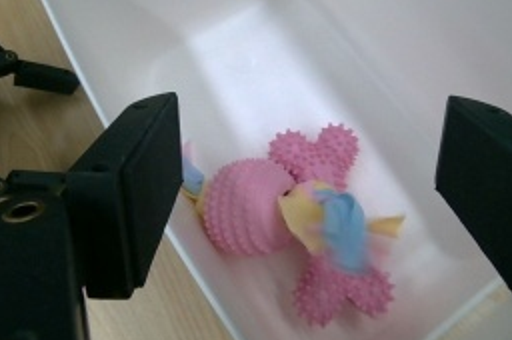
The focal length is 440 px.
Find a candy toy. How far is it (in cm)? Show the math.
Position in the image: (275, 199)
Edge pixels: (276, 134), (324, 324)
Apparent size = √((324 - 276)² + (324 - 134)²) = 196 px
Physical size ≈ 11.4 cm
Distance = focal length · physical size / apparent size = 440 · 11.4 / 196 = 25.6 cm
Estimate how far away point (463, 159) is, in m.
0.091
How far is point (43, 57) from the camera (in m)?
0.339
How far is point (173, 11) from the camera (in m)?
0.311
